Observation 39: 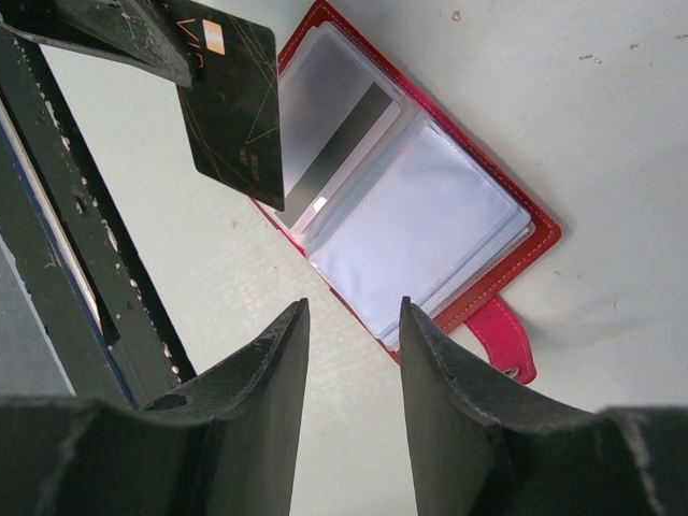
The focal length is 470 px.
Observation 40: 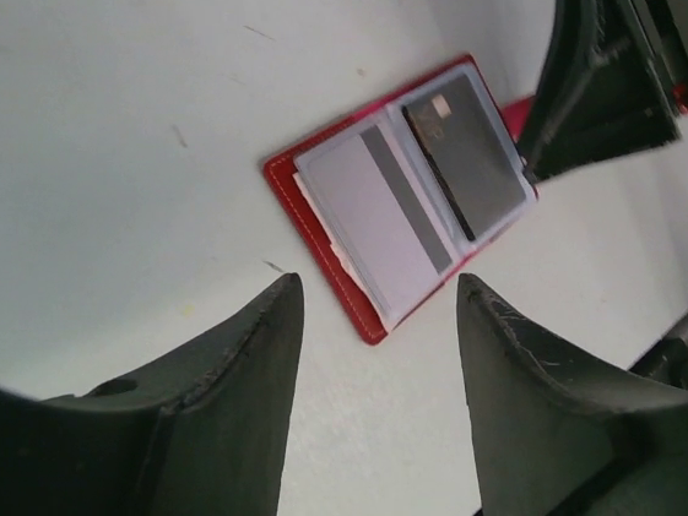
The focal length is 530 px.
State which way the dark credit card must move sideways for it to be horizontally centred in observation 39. right
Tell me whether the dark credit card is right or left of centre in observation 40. right
